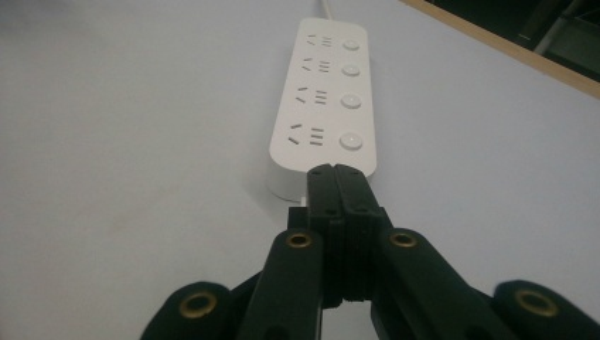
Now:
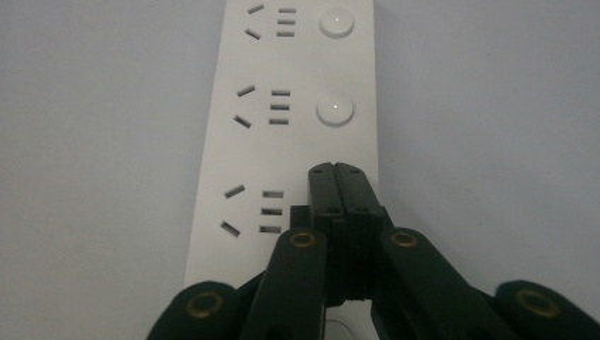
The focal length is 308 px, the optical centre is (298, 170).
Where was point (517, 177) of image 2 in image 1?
[441, 128]
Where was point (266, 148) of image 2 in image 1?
[318, 77]
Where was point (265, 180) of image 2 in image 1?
[318, 87]
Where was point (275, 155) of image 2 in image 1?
[322, 79]
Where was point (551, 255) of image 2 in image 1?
[461, 158]
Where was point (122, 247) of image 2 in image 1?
[226, 126]
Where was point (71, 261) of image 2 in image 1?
[196, 128]
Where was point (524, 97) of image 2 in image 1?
[442, 99]
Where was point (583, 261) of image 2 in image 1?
[477, 162]
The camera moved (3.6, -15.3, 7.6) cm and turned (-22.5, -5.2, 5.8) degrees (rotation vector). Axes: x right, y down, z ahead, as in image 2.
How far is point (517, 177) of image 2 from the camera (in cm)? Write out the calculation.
Match in image 1: (441, 128)
Lens distortion: small
With the camera's turn undone = (441, 128) rotated by (22.5, 5.2, -5.8) degrees = (491, -37)
Disparity in y = -37 - 177 = -214 px
Pixels from centre = -37 - 170 = -207 px
Depth = (focal length * move down - pixels from centre * move ahead) / disparity = (308 * (-15.3) - (-207) * 7.6) / (-214) = (-4712.4 - (-1573.2)) / (-214) = -3139.2 / (-214) = 14.7 cm
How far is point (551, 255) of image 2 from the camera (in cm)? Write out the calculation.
Match in image 1: (461, 158)
Lens distortion: small
With the camera's turn undone = (461, 158) rotated by (22.5, 5.2, -5.8) degrees = (512, 1)
Disparity in y = 1 - 255 = -254 px
Pixels from centre = 1 - 170 = -169 px
Depth = (focal length * move down - pixels from centre * move ahead) / disparity = (308 * (-15.3) - (-169) * 7.6) / (-254) = (-4712.4 - (-1284.4)) / (-254) = -3428 / (-254) = 13.5 cm
